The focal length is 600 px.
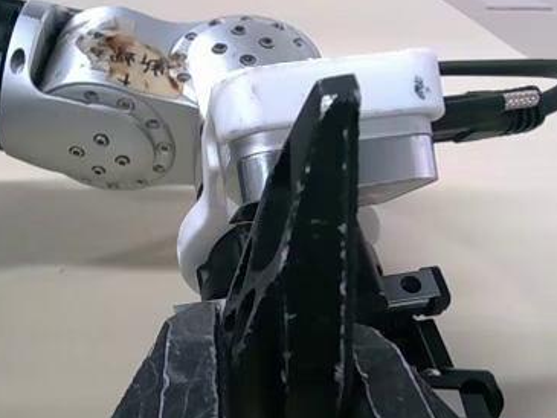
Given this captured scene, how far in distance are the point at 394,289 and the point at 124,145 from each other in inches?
4.29

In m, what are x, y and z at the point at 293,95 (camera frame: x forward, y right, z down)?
(0.120, 0.003, -0.022)

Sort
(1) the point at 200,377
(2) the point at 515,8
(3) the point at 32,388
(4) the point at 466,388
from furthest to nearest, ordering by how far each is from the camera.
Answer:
(2) the point at 515,8 → (3) the point at 32,388 → (4) the point at 466,388 → (1) the point at 200,377

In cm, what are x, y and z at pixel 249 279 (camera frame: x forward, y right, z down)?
(7.5, -0.4, 0.9)

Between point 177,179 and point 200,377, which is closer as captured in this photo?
point 200,377

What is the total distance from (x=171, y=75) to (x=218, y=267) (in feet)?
0.28

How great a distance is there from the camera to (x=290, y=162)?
0.07 metres

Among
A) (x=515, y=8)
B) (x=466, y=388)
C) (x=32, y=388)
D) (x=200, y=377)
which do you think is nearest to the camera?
(x=200, y=377)

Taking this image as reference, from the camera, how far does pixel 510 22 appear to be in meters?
0.48

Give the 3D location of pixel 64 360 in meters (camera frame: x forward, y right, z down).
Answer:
(0.193, -0.072, 0.051)

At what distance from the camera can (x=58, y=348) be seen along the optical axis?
0.649 ft

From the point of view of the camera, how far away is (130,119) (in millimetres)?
206

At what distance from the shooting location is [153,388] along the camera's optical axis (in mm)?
66

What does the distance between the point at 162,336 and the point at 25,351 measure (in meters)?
0.14

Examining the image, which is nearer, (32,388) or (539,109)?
(539,109)

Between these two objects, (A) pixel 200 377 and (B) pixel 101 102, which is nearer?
(A) pixel 200 377

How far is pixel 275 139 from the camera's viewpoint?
0.393 feet

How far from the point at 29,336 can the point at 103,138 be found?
0.07 m

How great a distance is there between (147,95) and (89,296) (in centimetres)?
7.8

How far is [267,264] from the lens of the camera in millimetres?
71

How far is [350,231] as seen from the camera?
67 mm

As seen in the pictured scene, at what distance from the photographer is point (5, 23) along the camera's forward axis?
20.1 cm

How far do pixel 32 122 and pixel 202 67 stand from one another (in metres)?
0.06
